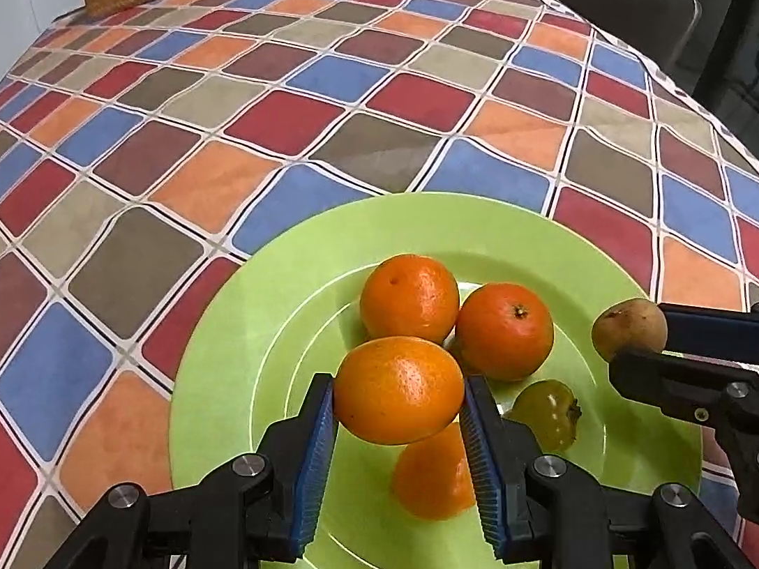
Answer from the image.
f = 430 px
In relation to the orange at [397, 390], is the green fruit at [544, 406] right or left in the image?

right

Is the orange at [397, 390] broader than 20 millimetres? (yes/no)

yes

